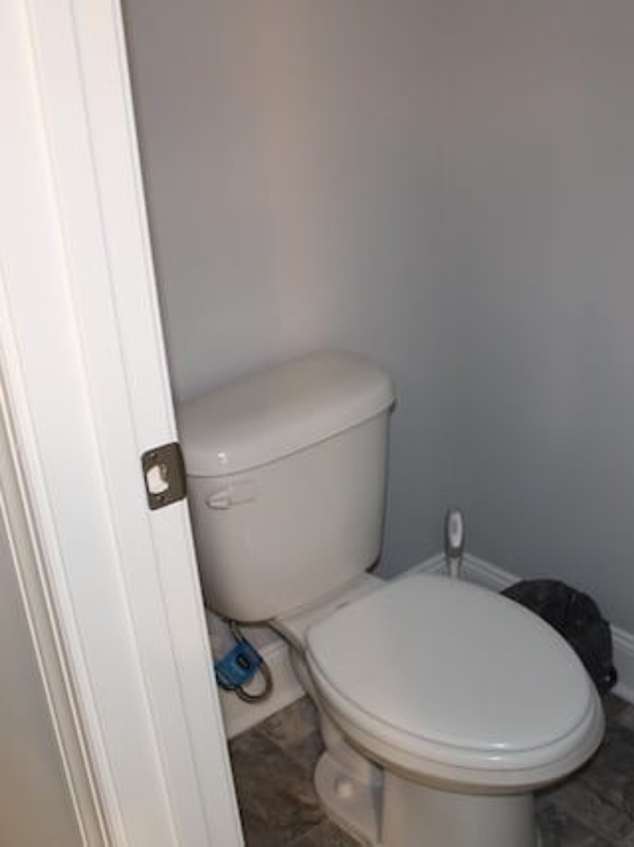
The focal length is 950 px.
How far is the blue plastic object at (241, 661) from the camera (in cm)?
189.9
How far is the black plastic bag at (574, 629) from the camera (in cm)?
203.3
